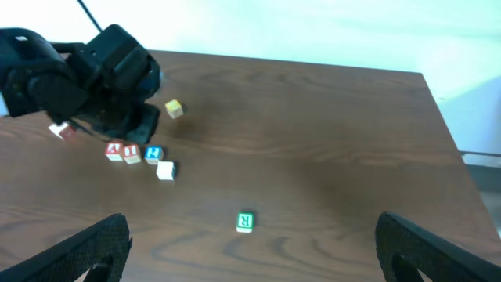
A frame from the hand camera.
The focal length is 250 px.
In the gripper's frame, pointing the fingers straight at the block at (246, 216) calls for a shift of 1 cm to the left and 27 cm down.
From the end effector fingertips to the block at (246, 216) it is 42 cm.
